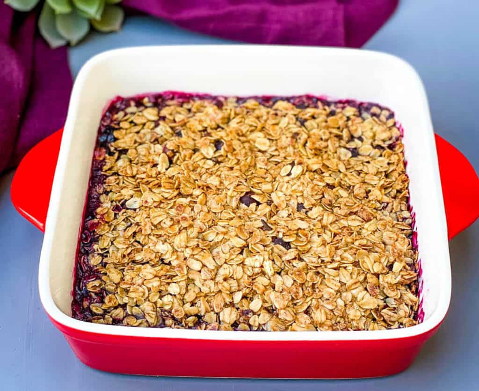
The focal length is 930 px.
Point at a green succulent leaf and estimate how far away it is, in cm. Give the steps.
Pixel: (72, 26)
Edge pixels: (56, 16), (85, 35)
Size in pixels = sqrt((85 - 56)^2 + (35 - 16)^2) = 35 px
Actual size ≈ 2.4 cm
Depth = focal length * actual size / size in pixels = 930 * 2.4 / 35 = 63.8 cm
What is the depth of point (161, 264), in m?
0.521
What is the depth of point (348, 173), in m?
0.557
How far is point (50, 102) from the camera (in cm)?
62.0
